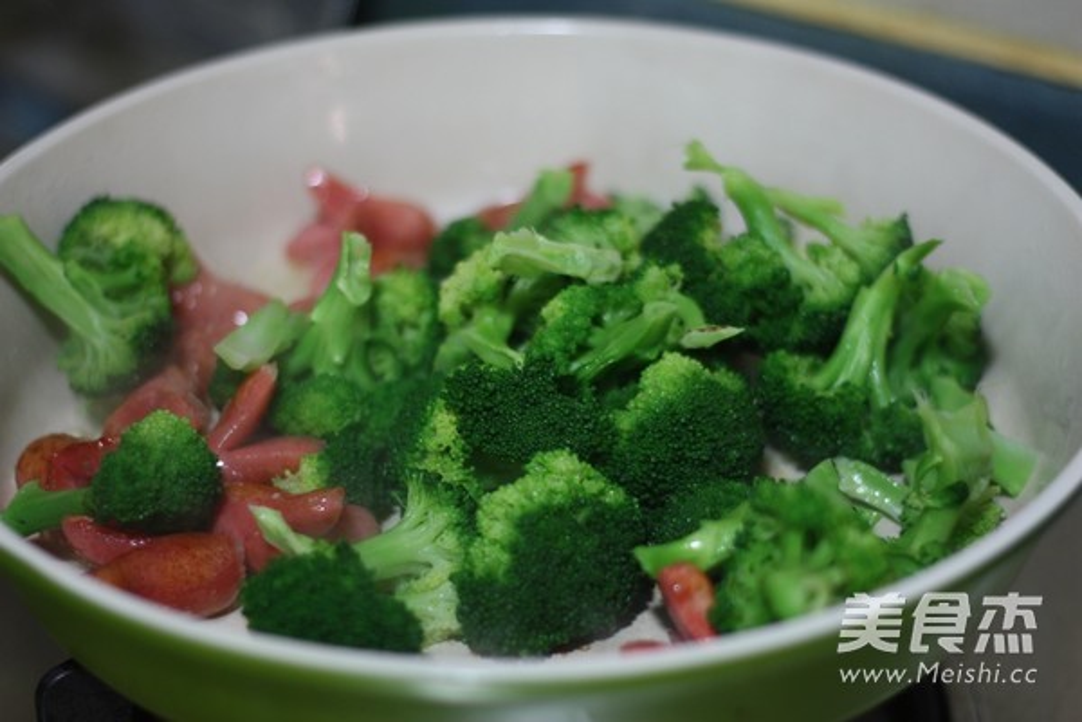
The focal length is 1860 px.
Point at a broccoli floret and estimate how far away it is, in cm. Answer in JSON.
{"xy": [846, 385], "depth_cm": 47.4}
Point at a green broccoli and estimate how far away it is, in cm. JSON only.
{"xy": [779, 553], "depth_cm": 40.2}
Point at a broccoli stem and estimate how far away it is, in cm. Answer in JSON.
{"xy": [871, 331], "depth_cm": 47.8}
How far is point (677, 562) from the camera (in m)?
0.418
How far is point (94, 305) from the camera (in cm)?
48.8
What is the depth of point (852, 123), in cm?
52.8
